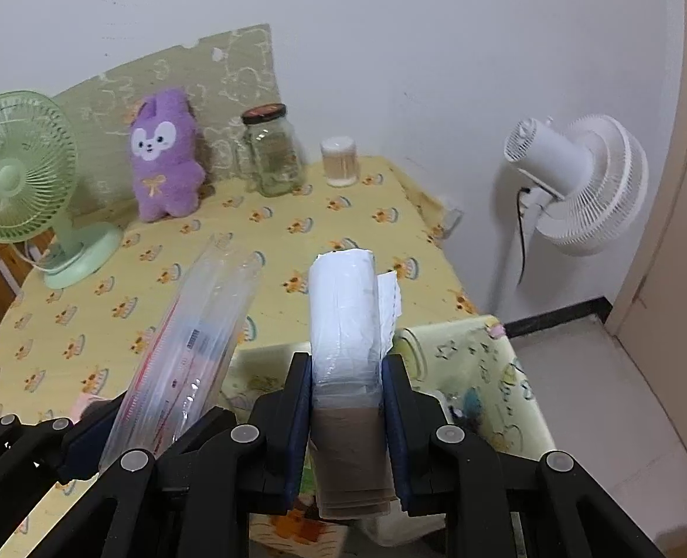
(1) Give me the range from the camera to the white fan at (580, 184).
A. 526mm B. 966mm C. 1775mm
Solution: A.
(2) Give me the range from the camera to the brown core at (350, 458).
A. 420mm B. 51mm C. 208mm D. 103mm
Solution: D.
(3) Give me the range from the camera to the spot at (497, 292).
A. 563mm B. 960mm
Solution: B.
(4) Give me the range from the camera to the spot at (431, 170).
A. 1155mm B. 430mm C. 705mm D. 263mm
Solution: C.
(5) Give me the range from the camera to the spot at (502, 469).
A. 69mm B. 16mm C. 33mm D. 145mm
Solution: A.
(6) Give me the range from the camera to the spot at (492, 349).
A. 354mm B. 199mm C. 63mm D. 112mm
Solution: B.
